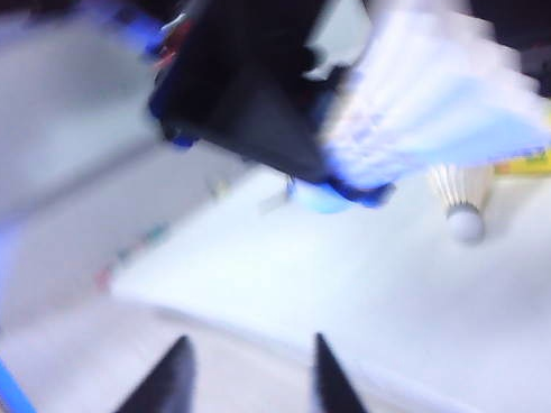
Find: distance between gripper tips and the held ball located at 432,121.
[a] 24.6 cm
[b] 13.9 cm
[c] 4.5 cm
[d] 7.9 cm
[d] 7.9 cm
